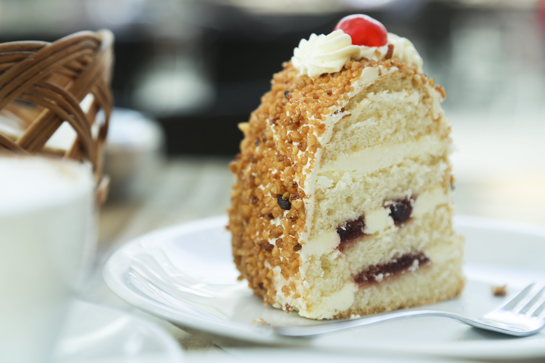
the slice of cake at x=346, y=180 - width - 85 millimeters
the red maraschino cherry at x=364, y=30 longest dimension - 20 millimeters
length (the white icing swirl at x=344, y=50) - 47 millimeters
